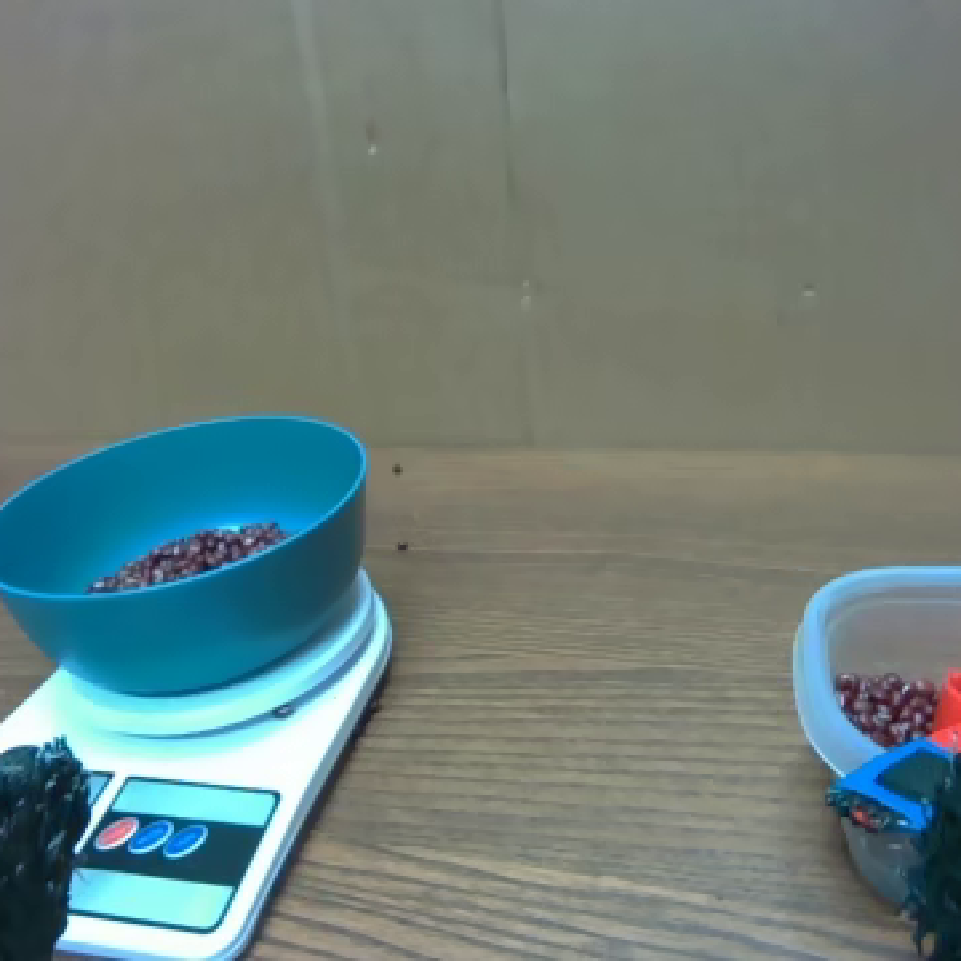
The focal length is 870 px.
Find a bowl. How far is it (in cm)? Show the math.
Pixel: (166, 639)
Edges: (4, 605), (361, 515)
Size in the image = sqrt((361 - 4)^2 + (605 - 515)^2) = 368 px
Actual size: about 13.8 cm
Depth = focal length * actual size / size in the image = 870 * 13.8 / 368 = 32.6 cm
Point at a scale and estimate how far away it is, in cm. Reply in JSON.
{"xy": [209, 762], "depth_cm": 34.0}
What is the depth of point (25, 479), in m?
0.690
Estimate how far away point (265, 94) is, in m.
0.597
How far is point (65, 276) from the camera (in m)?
0.697
